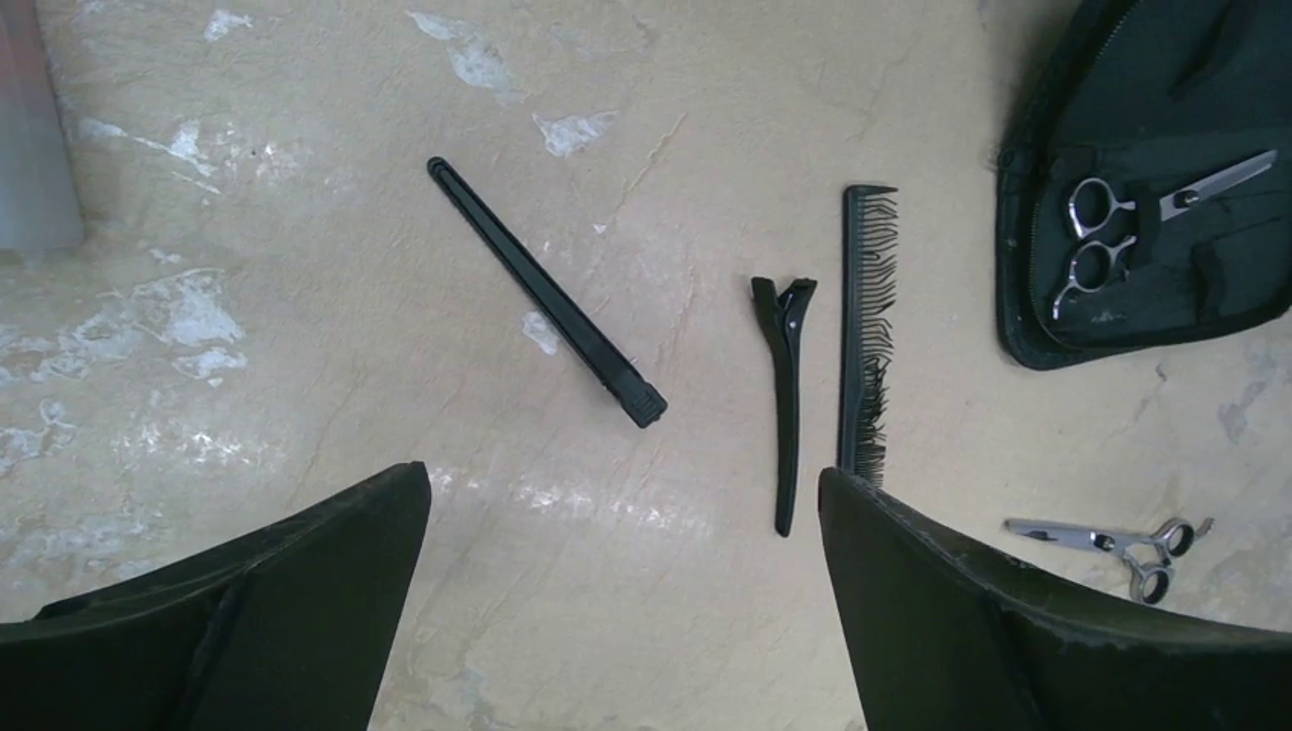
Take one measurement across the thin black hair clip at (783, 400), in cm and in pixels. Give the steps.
Actual size ≈ 10.8 cm
Edges: (783, 291), (783, 536)
Size in the image = 536 − 291 = 245 px
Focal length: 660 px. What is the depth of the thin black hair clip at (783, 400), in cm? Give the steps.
Distance from the camera = focal length × actual size / size in the image = 660 × 10.8 / 245 = 29.1 cm
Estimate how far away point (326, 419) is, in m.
0.222
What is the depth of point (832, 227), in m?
0.274
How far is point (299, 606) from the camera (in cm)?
9.3
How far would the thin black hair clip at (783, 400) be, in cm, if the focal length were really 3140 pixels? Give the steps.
Distance from the camera = focal length × actual size / size in the image = 3140 × 10.8 / 245 = 138.4 cm
